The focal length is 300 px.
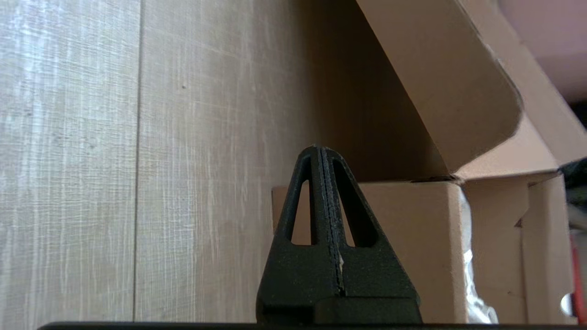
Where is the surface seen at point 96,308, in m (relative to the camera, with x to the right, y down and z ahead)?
(-0.091, 0.065, 0.137)

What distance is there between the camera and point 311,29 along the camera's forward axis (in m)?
0.27

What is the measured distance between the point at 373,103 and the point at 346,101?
0.05 m

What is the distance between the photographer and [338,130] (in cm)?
28.5

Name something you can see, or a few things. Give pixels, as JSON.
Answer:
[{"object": "box wall", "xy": [413, 237]}]

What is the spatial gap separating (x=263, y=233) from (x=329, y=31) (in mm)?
206

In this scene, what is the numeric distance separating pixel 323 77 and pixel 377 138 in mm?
93

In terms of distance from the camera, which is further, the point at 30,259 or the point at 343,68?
the point at 343,68

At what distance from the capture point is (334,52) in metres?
0.29

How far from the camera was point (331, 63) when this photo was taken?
289mm

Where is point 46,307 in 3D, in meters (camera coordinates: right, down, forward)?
(-0.104, 0.058, 0.124)

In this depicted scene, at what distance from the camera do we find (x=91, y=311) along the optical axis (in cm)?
13.6

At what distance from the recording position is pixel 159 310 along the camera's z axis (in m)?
0.16

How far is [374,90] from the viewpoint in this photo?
0.34 metres

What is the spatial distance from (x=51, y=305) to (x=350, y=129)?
256mm

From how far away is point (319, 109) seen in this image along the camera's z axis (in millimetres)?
267
